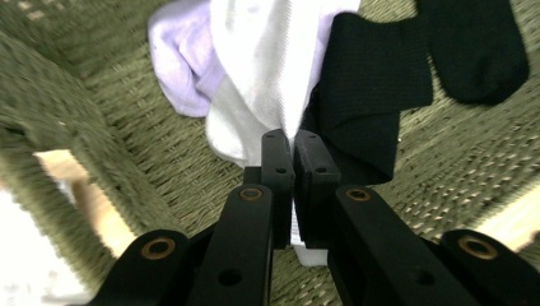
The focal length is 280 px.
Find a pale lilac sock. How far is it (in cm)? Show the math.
Location: (181, 60)
Edge pixels: (153, 66), (216, 53)
Apparent span = √((216 − 153)² + (66 − 53)²) = 64 px
Physical span ≈ 4.2 cm
Distance = focal length × physical span / apparent span = 280 × 4.2 / 64 = 18.4 cm
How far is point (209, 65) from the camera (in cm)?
18.8
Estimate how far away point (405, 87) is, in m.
0.208
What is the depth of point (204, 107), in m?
0.197
